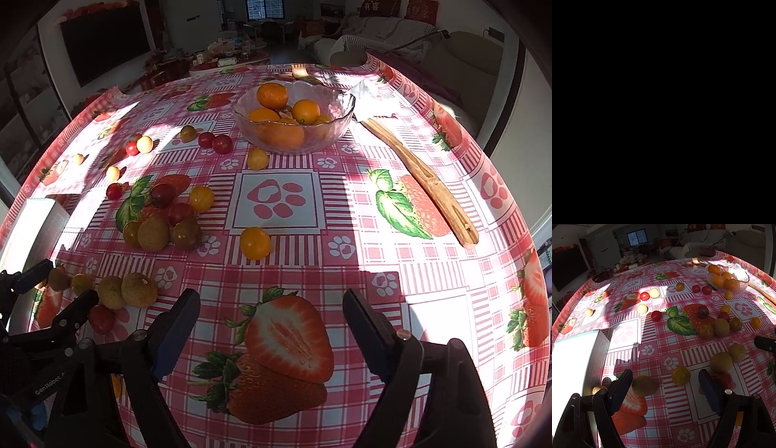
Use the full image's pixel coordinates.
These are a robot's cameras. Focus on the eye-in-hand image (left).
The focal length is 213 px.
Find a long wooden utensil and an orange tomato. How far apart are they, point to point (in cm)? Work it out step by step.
Long wooden utensil: pixel (421, 182), depth: about 16.7 cm
Orange tomato: pixel (255, 243), depth: about 13.4 cm
Difference across the image: about 16.9 cm
Depth difference = 16.7 - 13.4 = 3.3 cm
Straight-line distance = sqrt(difference across the image^2 + depth difference^2) = sqrt(16.9^2 + 3.3^2) = 17.2 cm
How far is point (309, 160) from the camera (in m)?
0.197
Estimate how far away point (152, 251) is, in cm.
14.5
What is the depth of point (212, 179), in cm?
19.1
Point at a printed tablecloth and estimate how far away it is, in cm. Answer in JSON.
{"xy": [380, 220], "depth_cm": 15.3}
